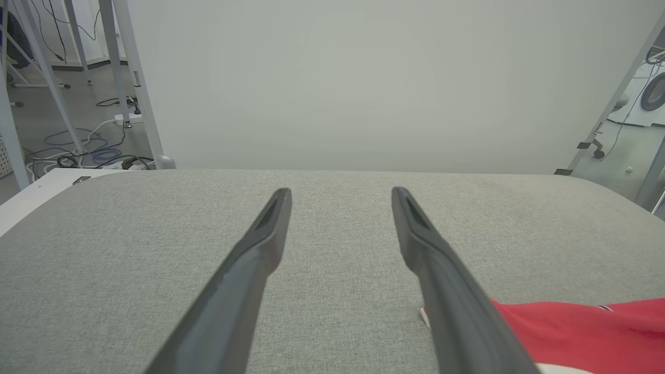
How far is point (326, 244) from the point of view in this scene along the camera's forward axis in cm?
29.6

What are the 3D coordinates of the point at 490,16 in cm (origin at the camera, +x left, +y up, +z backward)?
(-34.0, 34.7, -52.7)

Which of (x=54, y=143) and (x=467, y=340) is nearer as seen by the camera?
(x=467, y=340)

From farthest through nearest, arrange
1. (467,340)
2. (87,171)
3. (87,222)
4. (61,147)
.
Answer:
(61,147) > (87,171) > (87,222) > (467,340)

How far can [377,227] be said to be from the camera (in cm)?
32.8

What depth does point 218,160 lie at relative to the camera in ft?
2.26

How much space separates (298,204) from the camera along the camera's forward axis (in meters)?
0.36

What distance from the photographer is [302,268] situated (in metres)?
0.27

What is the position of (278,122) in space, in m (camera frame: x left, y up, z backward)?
(0.134, 0.141, -0.640)

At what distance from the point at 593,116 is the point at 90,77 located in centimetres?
317.8

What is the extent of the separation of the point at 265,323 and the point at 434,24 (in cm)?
62.0

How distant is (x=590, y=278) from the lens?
291 millimetres

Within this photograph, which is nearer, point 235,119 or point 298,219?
point 298,219

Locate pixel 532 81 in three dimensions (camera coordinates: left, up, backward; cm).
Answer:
(-49.6, 23.9, -60.8)

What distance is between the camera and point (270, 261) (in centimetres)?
8.0

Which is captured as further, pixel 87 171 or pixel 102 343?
pixel 87 171

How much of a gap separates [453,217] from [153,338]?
0.37 m

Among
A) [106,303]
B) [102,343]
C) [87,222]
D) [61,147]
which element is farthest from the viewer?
[61,147]

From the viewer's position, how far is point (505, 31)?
0.54m

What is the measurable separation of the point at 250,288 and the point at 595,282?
416mm

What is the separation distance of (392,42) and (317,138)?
0.932 ft

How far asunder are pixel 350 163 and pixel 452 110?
11.64 inches

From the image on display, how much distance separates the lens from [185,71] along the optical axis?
562 millimetres
